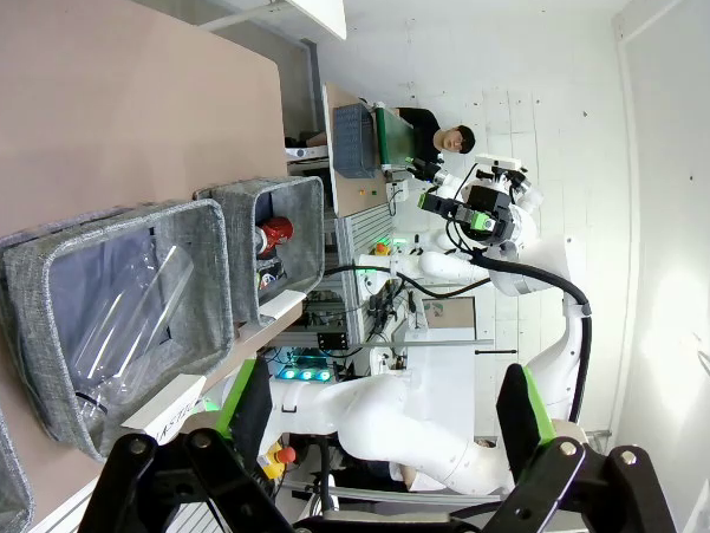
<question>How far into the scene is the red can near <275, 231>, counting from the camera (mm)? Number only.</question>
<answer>776</answer>
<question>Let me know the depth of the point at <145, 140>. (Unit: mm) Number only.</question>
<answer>528</answer>
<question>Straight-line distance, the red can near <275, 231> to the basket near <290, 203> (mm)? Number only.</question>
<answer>115</answer>
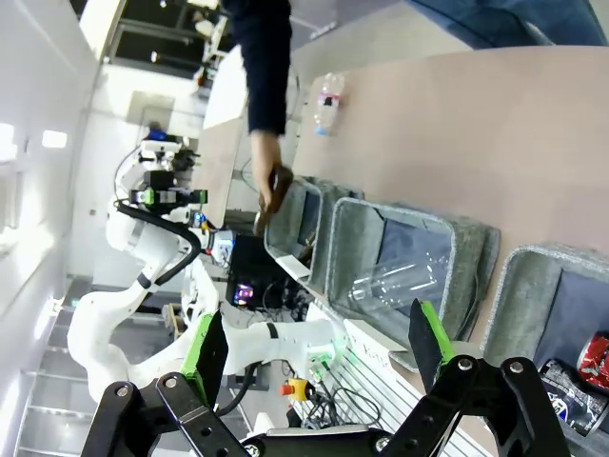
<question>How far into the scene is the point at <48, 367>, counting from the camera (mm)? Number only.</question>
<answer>2788</answer>
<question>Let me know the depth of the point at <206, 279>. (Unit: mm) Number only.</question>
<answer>1975</answer>
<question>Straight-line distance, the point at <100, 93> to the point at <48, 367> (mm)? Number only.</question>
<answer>3600</answer>
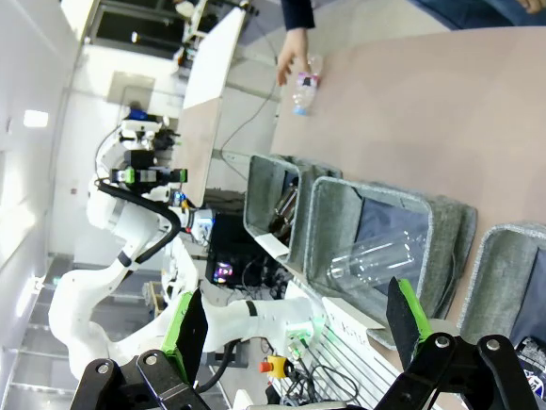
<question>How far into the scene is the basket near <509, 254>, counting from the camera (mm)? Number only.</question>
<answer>347</answer>
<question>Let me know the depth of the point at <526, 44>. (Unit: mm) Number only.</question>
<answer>369</answer>
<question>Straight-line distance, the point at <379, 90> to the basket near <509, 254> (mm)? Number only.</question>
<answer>445</answer>
